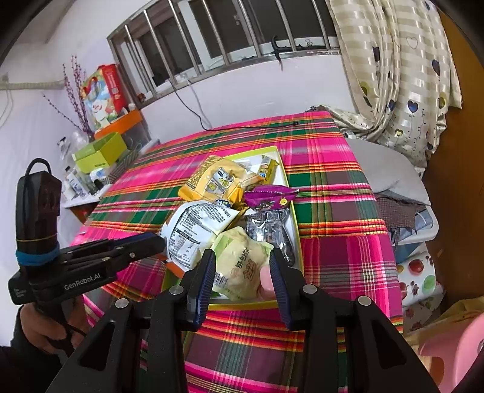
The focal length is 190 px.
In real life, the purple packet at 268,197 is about 0.064 m long.
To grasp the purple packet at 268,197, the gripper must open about 0.030 m.
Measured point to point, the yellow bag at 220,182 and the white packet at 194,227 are 0.077 m apart.
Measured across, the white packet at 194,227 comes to 0.053 m.
